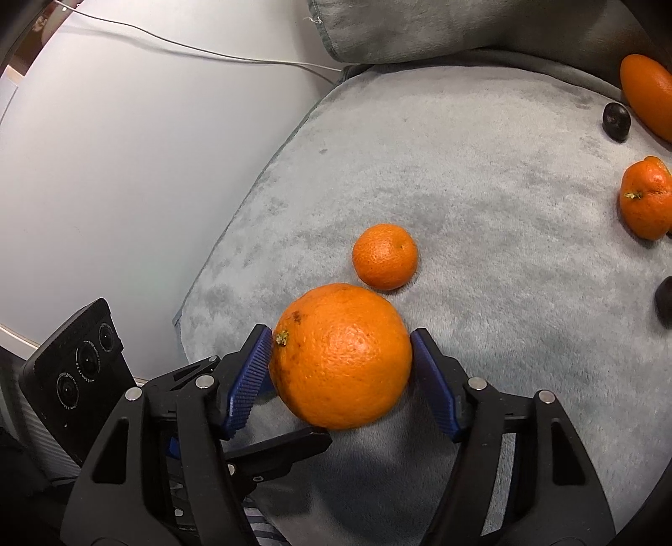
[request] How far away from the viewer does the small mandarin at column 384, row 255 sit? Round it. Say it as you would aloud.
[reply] Thirteen centimetres
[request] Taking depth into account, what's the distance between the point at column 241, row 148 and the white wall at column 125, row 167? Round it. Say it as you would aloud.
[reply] Fifteen centimetres
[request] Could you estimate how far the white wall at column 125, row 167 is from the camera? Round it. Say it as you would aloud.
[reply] Twenty centimetres
